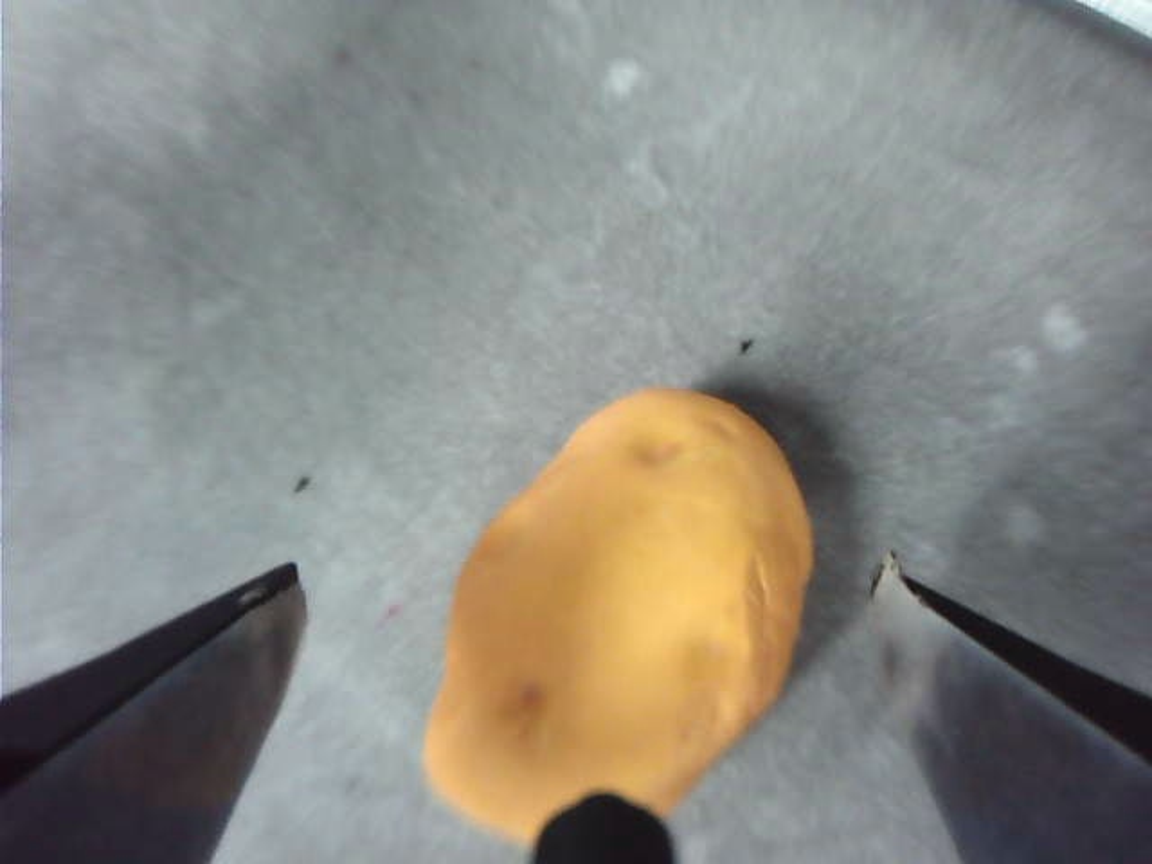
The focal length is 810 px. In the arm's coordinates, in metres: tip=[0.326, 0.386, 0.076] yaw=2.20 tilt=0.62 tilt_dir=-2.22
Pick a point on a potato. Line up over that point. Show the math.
Potato: at (630, 594)
Where the gripper would land: (598, 587)
Error right in the image ≈ 0.005 m
Error up in the image ≈ -0.001 m
Image right, in the arm's axes = (cos(yaw), sin(yaw)) = (cos(2.20), sin(2.20)) = (-0.589, 0.808)
Image up, in the arm's axes = (-sin(yaw), cos(yaw)) = (-0.808, -0.589)
Move = error right × image right + error up × image up = 0.005 × (-0.589, 0.808) + (-0.001) × (-0.808, -0.589) = (-0.002, 0.005) m
New position = tip + move = (0.326, 0.386) + (-0.002, 0.005) = (0.324, 0.391) m
Length of the move = √((-0.002)² + 0.005²) = 0.005 m
Already lined up (within 0.02 m)? 0.005 < 0.02, so yes
